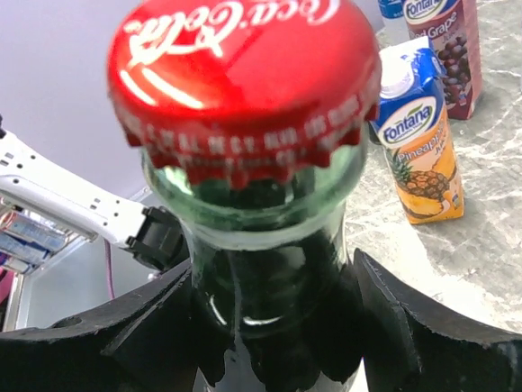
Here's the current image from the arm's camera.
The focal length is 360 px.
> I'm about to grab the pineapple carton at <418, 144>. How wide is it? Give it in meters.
0.070 m.
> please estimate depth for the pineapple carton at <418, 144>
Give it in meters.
0.343 m.
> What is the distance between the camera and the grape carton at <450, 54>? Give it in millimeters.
439 mm.
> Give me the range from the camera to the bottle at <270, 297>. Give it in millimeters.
89 mm.
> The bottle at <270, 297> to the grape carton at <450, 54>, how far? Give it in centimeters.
46.0 cm.
